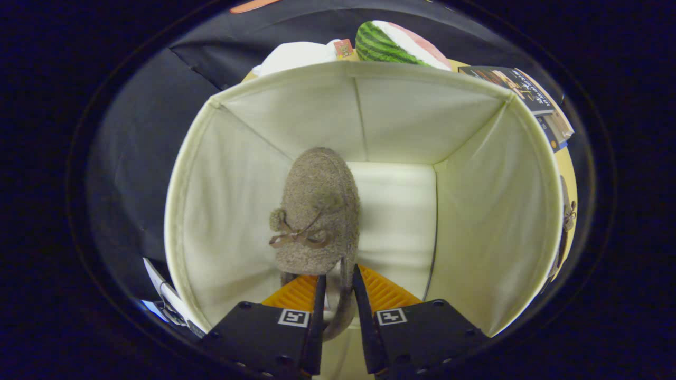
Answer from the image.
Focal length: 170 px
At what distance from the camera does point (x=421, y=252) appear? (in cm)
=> I'd say 17.4 cm.
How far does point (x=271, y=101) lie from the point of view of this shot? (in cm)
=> Its depth is about 9.5 cm.
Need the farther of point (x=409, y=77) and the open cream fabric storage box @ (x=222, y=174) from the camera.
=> The open cream fabric storage box @ (x=222, y=174) is deeper.
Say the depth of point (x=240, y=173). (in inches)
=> It's about 4.9 in away.
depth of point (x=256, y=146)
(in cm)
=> The camera is 14.2 cm from point (x=256, y=146).
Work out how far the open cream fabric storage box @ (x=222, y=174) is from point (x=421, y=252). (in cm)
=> Roughly 21.9 cm.
